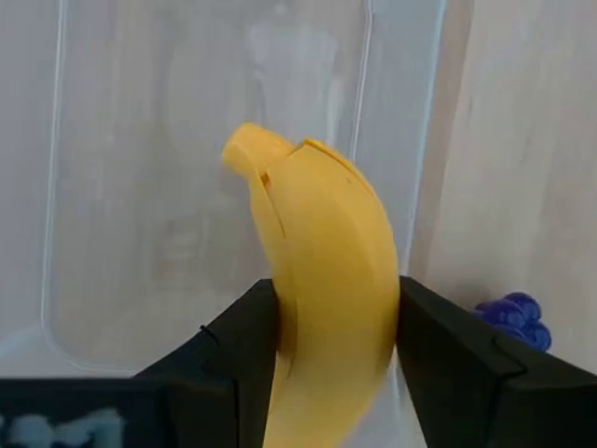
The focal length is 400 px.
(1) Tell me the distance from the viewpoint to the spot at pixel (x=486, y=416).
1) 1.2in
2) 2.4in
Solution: 2
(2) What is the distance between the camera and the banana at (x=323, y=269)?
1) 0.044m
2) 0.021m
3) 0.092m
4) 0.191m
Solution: 3
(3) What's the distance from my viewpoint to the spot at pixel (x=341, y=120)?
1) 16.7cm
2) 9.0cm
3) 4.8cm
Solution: 1
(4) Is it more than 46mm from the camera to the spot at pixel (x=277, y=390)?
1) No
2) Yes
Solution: 2
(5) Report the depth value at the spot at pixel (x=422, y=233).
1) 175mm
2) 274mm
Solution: 1
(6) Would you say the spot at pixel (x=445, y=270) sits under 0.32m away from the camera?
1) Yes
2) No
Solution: 1
